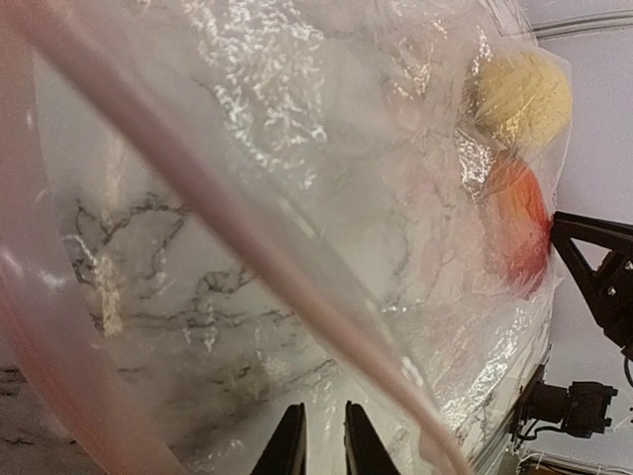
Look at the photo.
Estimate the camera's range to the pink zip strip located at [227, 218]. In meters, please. It's about 0.089 meters away.
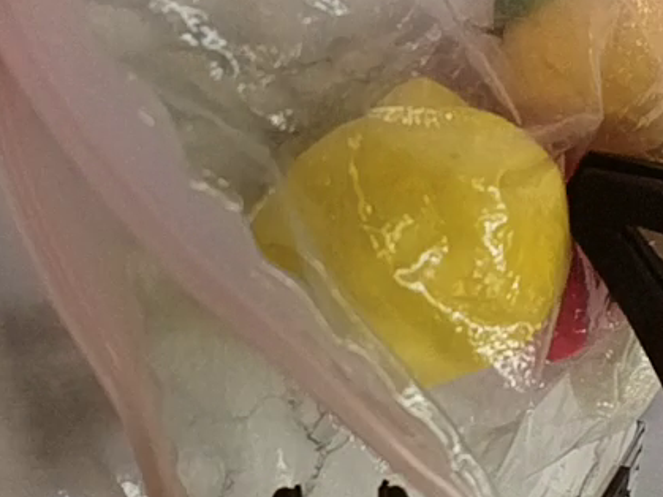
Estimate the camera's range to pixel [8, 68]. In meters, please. It's about 0.090 meters away.
